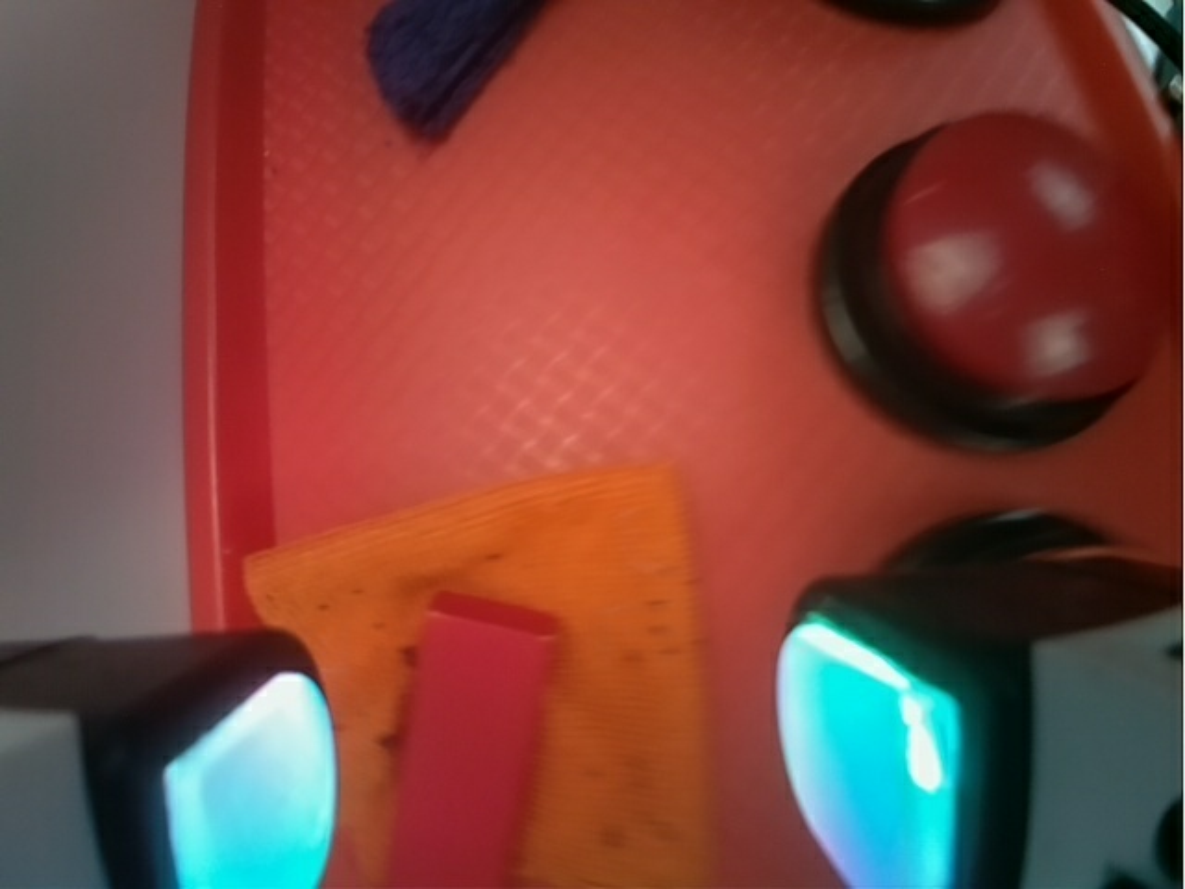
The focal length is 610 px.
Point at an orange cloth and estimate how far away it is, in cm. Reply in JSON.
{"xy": [586, 547], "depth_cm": 14.6}
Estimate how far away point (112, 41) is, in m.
0.17
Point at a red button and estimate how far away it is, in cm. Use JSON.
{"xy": [1030, 263], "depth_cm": 12.1}
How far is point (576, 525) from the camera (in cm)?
14.6
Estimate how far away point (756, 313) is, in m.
0.16
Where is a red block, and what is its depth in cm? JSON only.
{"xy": [487, 652], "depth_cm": 13.6}
